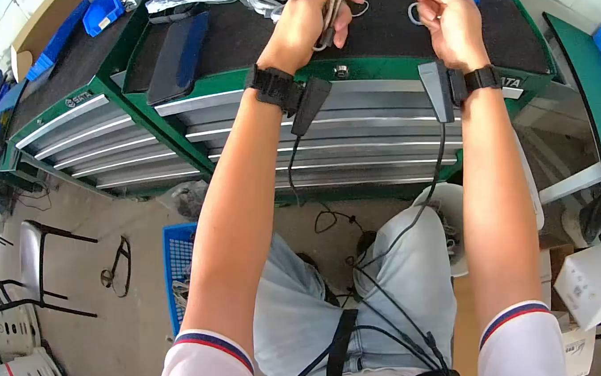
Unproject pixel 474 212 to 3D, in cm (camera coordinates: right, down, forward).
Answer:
(18.5, 2.6, 24.9)

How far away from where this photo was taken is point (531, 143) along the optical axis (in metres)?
0.963

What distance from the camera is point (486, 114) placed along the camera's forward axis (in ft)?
0.755

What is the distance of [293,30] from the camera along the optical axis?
0.245 metres

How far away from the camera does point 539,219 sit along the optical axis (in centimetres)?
61.2

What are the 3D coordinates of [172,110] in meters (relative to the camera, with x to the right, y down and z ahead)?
(-0.211, -0.123, 0.394)

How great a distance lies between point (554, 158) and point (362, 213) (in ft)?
3.566

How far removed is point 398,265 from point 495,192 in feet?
1.092

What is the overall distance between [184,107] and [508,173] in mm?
448

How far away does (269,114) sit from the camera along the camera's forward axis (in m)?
0.271

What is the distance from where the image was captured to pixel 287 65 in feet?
0.868

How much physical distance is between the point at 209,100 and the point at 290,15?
0.199m

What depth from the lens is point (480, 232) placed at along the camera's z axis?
241 millimetres

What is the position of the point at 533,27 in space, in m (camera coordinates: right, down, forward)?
(0.386, -0.294, 0.282)

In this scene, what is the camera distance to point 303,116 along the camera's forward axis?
303mm

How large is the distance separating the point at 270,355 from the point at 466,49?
628mm

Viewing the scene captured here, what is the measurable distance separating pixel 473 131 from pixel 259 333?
55.0 cm

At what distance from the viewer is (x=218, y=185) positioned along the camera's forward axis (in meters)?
0.263
